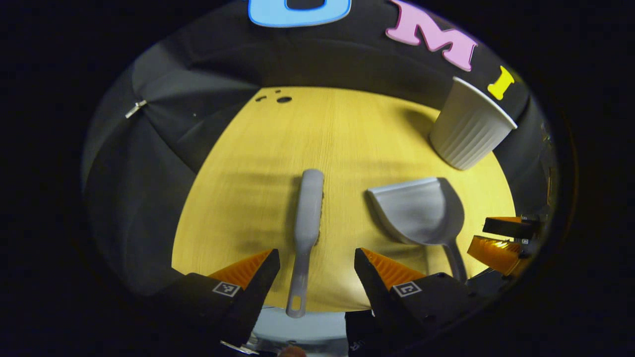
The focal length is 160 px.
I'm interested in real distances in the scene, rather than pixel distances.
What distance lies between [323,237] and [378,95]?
0.647 m

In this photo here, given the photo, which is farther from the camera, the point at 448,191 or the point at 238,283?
the point at 448,191

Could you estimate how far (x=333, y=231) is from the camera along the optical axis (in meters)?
0.257

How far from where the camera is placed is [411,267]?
0.210m

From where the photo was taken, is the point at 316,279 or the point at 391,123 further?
the point at 391,123

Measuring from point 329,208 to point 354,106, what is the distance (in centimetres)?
41.2

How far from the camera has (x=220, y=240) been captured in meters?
0.233

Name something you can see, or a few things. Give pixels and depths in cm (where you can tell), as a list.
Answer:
- broom [308, 208]
- yellow desktop [347, 134]: 39.1 cm
- dustpan [422, 210]: 27.0 cm

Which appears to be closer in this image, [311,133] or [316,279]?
[316,279]

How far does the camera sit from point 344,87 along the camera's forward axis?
52.7cm

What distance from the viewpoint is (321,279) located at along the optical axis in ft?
0.688

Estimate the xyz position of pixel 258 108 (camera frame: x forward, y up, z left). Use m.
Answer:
(0.465, 0.288, 0.200)

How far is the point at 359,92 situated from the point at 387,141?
0.340 meters

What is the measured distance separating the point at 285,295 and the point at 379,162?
0.353 metres

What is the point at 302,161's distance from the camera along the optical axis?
334 millimetres

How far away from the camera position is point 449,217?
0.251 metres

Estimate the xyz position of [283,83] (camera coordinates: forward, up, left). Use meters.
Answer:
(0.526, 0.461, 0.137)

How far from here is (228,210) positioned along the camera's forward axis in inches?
10.48
